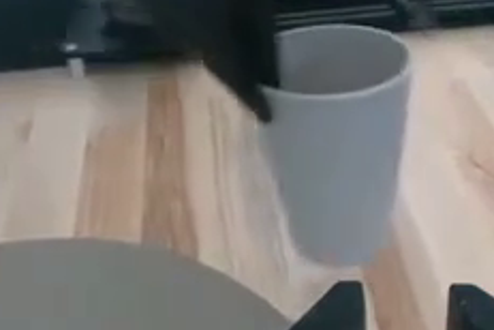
<question>Which side of the image should the white paper cup move toward to become horizontally centred?</question>
<answer>left</answer>
<question>Is the white paper cup less broad than 0.1 m? Yes or no?</question>
<answer>yes</answer>
